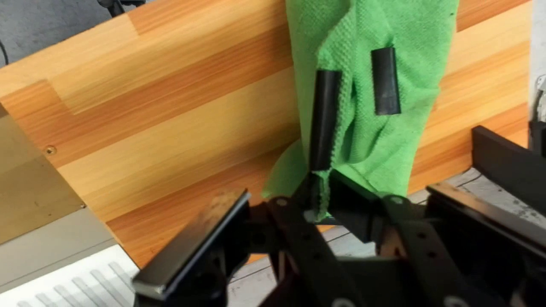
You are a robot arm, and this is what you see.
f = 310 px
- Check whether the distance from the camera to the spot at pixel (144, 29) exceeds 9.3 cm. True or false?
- true
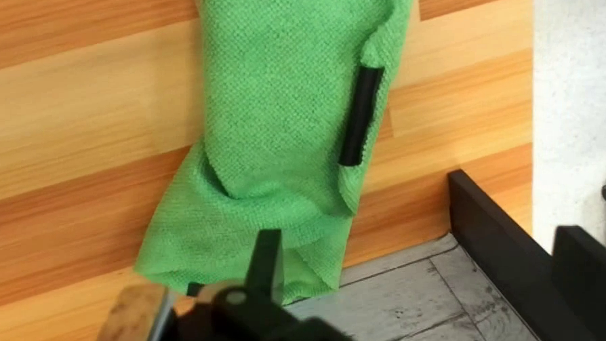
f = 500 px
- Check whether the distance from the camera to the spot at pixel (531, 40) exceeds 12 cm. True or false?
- true
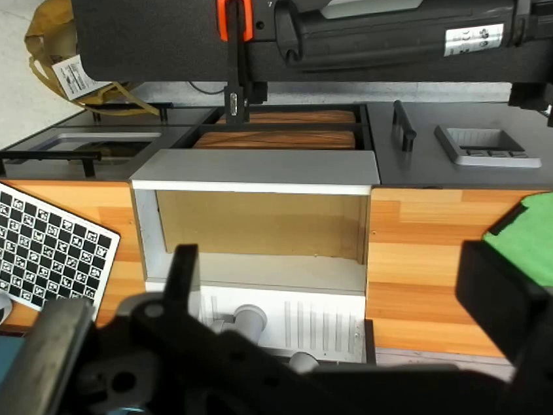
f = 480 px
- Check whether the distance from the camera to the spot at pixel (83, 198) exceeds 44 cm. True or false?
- true
